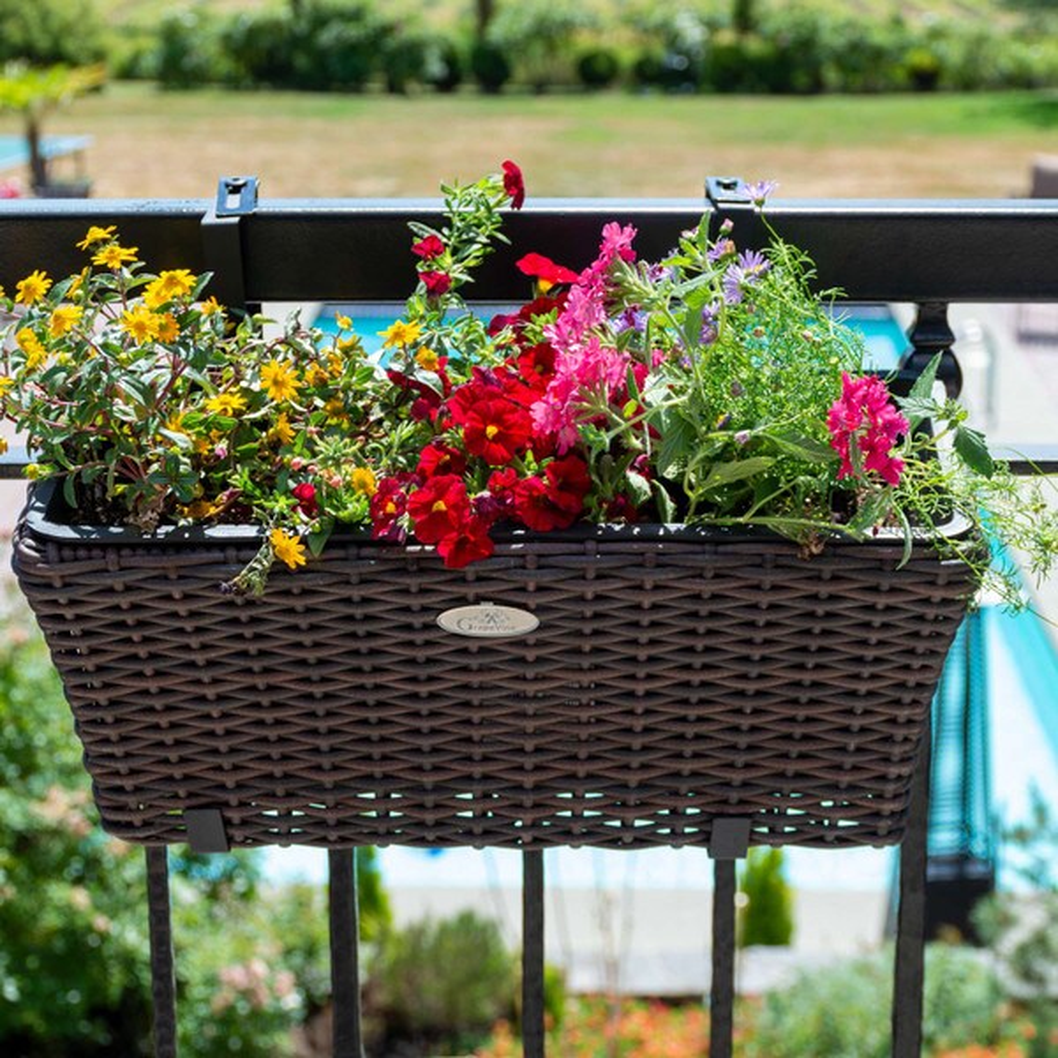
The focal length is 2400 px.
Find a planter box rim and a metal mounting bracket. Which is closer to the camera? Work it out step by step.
Planter box rim: pixel (62, 529), depth ≈ 149.7 cm
Metal mounting bracket: pixel (228, 240), depth ≈ 166.9 cm
Depths: 149.7 < 166.9
Answer: planter box rim
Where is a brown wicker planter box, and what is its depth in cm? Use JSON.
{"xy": [494, 715], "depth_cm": 153.7}
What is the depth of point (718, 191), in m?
1.670
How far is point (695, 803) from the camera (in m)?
1.572
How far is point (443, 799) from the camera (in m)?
1.569
